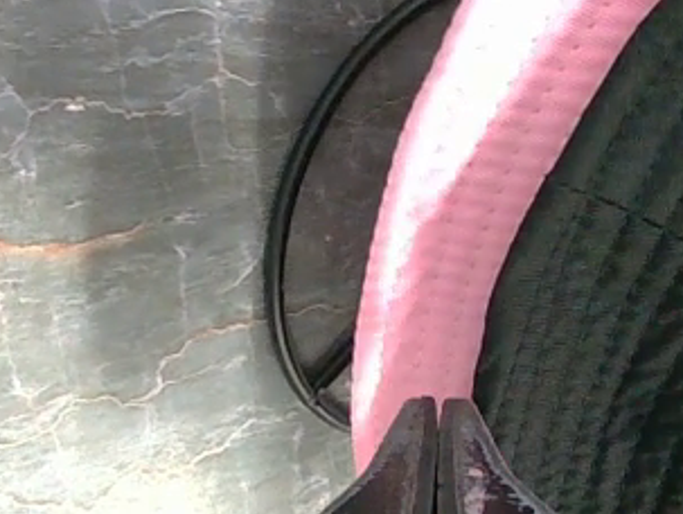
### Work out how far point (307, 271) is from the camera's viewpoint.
Approximately 22.9 cm.

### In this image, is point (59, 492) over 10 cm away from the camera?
Yes

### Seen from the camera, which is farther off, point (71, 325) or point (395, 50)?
Point (395, 50), it's more distant.

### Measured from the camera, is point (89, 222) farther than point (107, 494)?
No

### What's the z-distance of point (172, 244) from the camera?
Maybe 20.0 cm.

